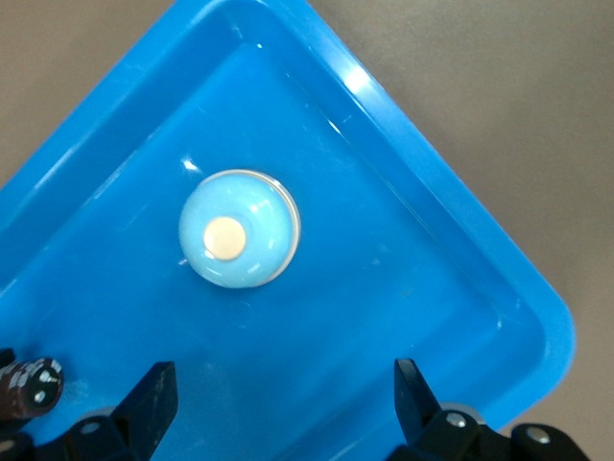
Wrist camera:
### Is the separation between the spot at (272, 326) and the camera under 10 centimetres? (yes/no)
No.

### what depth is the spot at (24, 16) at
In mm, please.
204 millimetres.

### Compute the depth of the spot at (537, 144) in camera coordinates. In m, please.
0.201 metres.

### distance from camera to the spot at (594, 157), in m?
0.201 metres.

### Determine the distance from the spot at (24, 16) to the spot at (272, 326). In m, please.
0.222 metres.

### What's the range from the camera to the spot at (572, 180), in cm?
20.3 centimetres.

